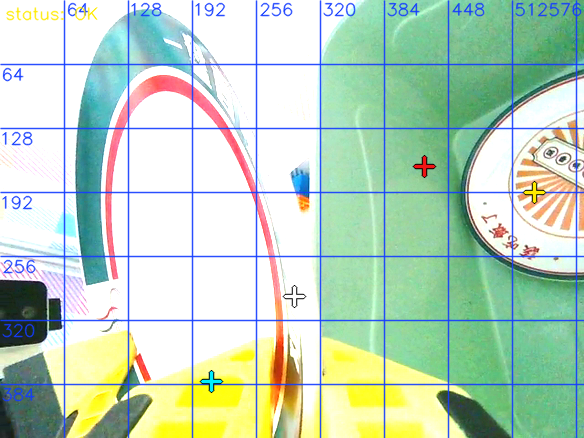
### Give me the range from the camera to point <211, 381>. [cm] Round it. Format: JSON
{"result_cm": 7}

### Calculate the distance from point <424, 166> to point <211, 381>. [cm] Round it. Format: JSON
{"result_cm": 34}

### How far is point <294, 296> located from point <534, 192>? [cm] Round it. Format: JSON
{"result_cm": 32}

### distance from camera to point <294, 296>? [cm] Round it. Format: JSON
{"result_cm": 7}

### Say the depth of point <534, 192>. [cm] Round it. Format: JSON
{"result_cm": 31}

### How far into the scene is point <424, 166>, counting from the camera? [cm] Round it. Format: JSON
{"result_cm": 36}

